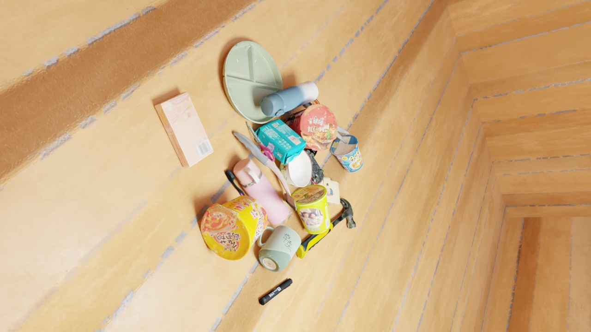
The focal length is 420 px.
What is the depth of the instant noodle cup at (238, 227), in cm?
101.7
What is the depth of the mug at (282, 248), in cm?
115.5
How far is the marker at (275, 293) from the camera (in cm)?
118.2
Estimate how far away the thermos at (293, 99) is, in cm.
121.8
